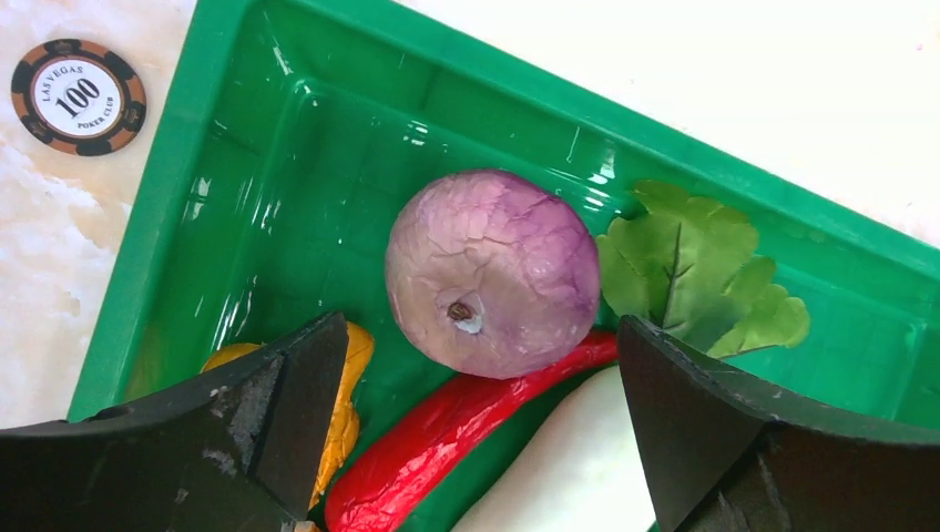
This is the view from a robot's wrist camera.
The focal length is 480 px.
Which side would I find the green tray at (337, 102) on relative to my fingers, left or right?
Left!
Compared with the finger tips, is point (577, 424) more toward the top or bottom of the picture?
Point (577, 424) is closer to the bottom edge than the finger tips.
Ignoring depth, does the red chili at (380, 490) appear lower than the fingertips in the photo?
Yes.
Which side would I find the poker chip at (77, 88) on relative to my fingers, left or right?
Left!
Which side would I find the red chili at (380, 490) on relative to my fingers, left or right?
Left!
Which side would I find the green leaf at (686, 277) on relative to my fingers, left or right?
Right!
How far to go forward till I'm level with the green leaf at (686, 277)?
4.1 cm from the fingertips.
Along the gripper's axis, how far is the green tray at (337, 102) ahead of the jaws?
Around 8.6 cm to go.
